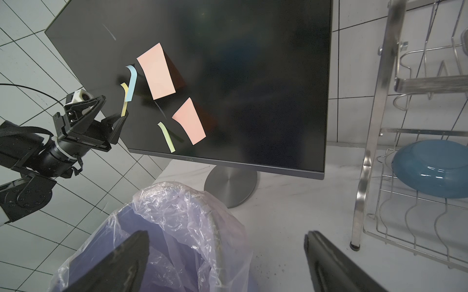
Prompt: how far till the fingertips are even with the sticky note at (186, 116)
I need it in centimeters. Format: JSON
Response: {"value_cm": 27.2}

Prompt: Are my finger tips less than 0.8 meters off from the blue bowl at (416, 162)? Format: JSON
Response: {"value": true}

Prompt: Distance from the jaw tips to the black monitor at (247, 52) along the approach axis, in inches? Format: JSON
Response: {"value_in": 7.3}

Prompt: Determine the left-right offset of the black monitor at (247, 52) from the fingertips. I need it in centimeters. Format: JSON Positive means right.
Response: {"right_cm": 2.4}

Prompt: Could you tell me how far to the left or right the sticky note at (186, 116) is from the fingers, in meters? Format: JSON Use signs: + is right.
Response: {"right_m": -0.091}

